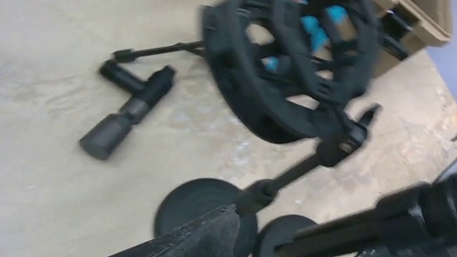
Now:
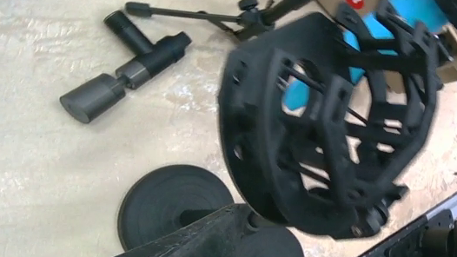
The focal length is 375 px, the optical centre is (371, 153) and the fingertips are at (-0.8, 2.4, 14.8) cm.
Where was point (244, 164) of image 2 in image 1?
[236, 94]
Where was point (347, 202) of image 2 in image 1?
[321, 96]
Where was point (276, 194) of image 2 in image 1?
[267, 106]
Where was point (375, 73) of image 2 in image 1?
[324, 17]
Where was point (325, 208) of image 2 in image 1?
[308, 114]
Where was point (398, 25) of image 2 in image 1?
out of view
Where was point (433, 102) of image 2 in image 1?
[373, 22]
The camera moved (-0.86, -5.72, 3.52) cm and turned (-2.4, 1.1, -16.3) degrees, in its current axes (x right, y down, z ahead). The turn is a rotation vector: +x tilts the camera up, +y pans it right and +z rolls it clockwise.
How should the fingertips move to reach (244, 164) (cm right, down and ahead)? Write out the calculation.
In image 1: (236, 94)
Lens distortion: small
Corrected for the turn = (236, 94) rotated by (2.4, -1.1, 16.3) degrees = (251, 40)
Disparity in y = 40 - 164 = -124 px
Pixels from centre = 40 - 153 = -113 px
Depth = (focal length * move down - pixels from centre * move ahead) / disparity = (375 * (-5.72) - (-113) * 3.52) / (-124) = (-2145 - (-397.76)) / (-124) = -1747.24 / (-124) = 14.1 cm
Right of the camera = (x - centre x) * depth / focal length = (244 - 371) * 14.1 / 375 = -4.8 cm
Down from the camera = (y - centre y) * depth / focal length = (164 - 153) * 14.1 / 375 = 0.4 cm
From the fingertips = (right, down, depth) - fingertips = (-4.8, 0.4, 14.1) - (-0.8, 2.4, 14.8) = (-4.0, -2.0, -0.7) cm
Between the fingers? no
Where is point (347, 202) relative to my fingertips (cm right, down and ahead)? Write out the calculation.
In image 1: (321, 96)
Lens distortion: small
Corrected for the turn = (321, 96) rotated by (2.4, -1.1, 16.3) degrees = (334, 67)
Disparity in y = 67 - 202 = -135 px
Pixels from centre = 67 - 153 = -86 px
Depth = (focal length * move down - pixels from centre * move ahead) / disparity = (375 * (-5.72) - (-86) * 3.52) / (-135) = (-2145 - (-302.72)) / (-135) = -1842.28 / (-135) = 13.6 cm
Right of the camera = (x - centre x) * depth / focal length = (347 - 371) * 13.6 / 375 = -0.9 cm
Down from the camera = (y - centre y) * depth / focal length = (202 - 153) * 13.6 / 375 = 1.8 cm
From the fingertips = (right, down, depth) - fingertips = (-0.9, 1.8, 13.6) - (-0.8, 2.4, 14.8) = (-0.1, -0.6, -1.2) cm
Between the fingers? maybe
